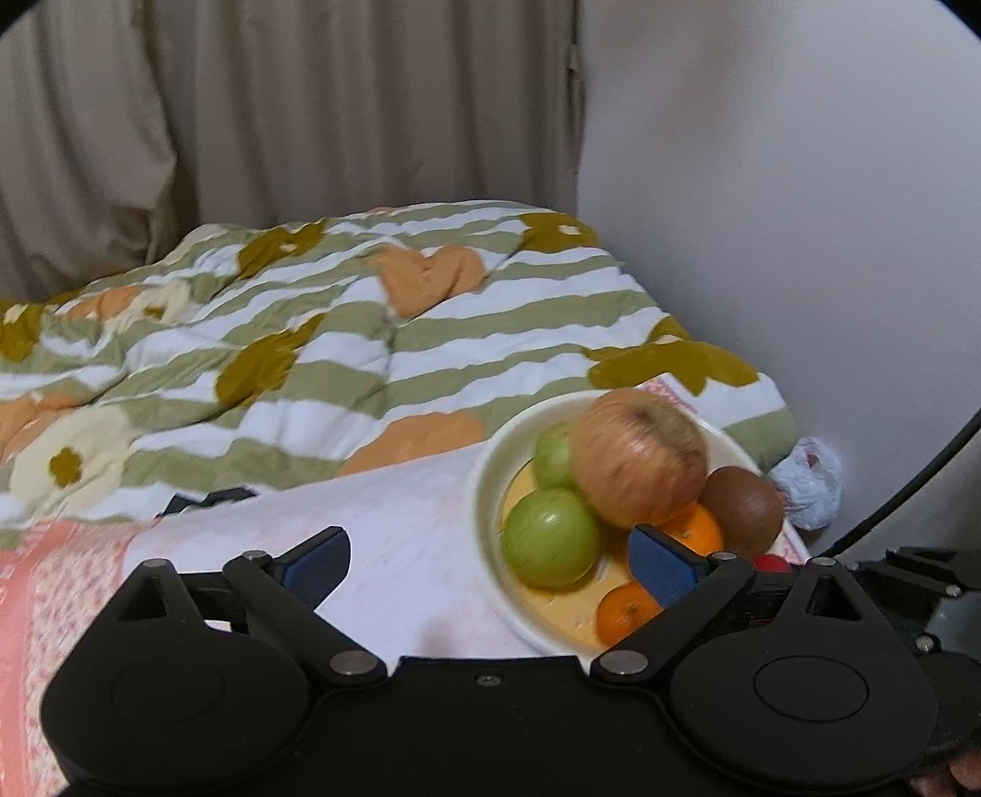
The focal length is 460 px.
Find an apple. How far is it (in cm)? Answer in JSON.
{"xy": [550, 537], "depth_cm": 22.9}
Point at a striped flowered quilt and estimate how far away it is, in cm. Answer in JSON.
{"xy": [257, 361], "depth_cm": 63.4}
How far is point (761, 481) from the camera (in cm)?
24.7
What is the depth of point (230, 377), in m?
0.625
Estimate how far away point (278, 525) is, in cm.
28.1
